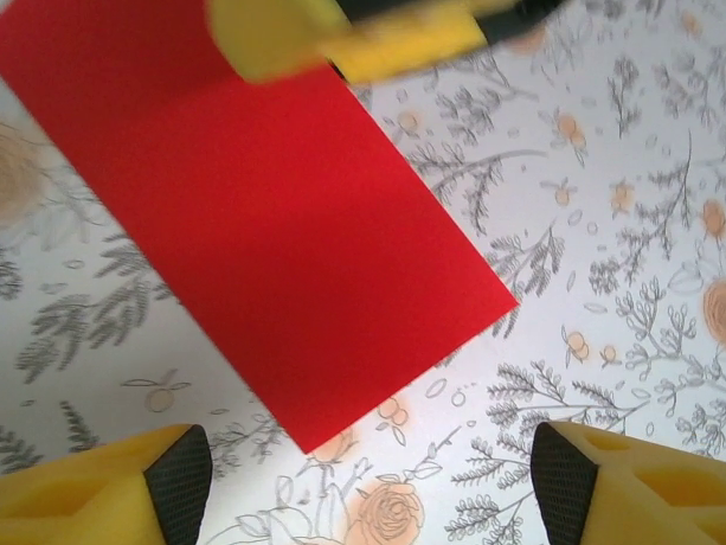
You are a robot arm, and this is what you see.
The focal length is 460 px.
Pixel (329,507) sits 17 centimetres from the camera.
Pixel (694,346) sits 24 centimetres from the camera.
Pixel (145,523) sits 7 centimetres from the camera.
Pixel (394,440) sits 19 centimetres from the camera.
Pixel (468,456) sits 19 centimetres from the camera.
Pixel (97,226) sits 17 centimetres from the camera.
